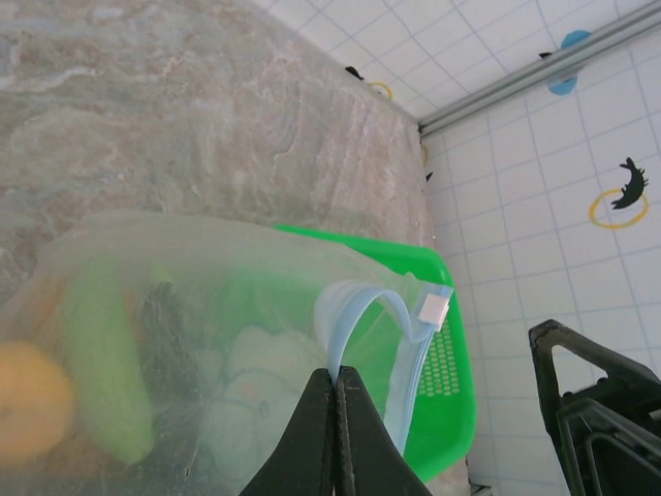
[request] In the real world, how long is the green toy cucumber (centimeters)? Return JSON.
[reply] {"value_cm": 13.5}
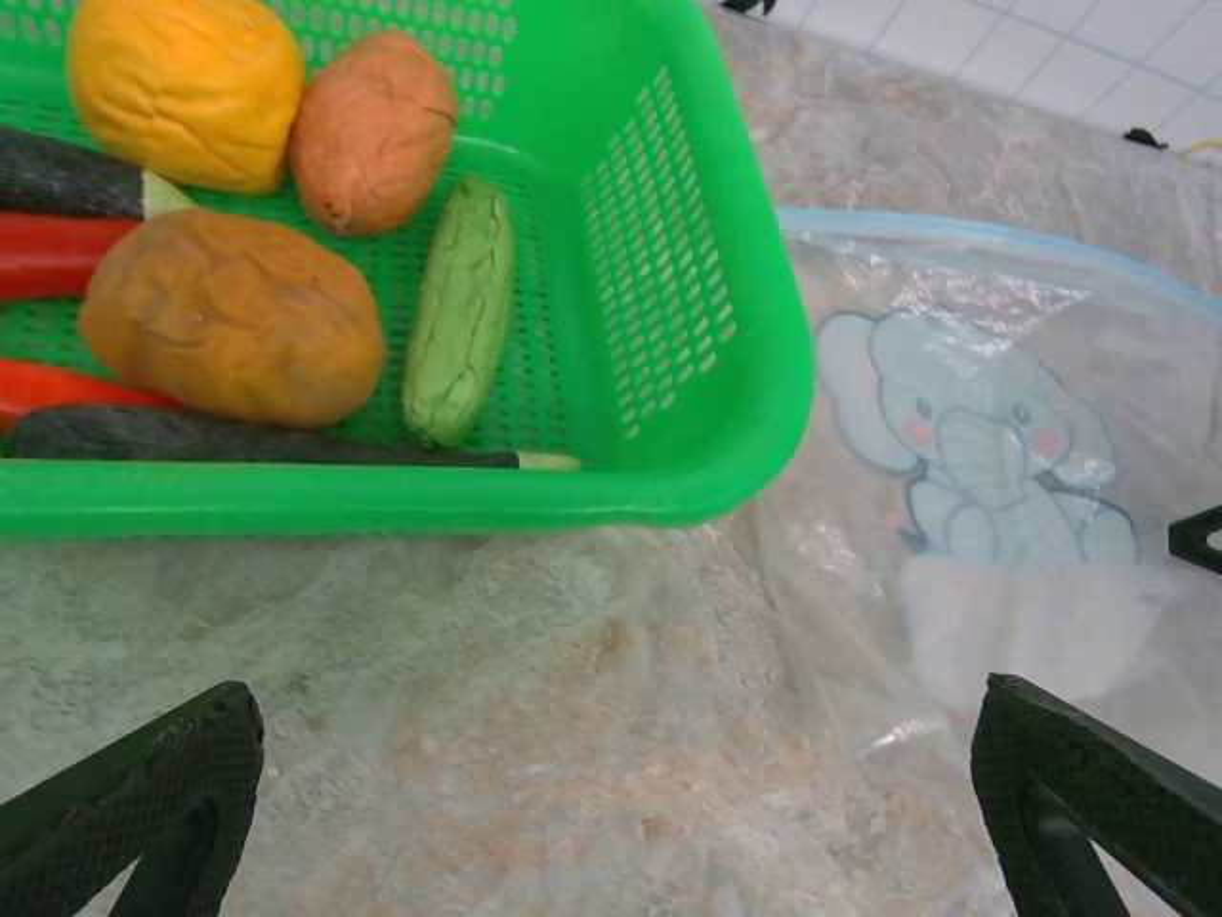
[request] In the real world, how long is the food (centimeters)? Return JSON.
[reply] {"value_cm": 8.5}
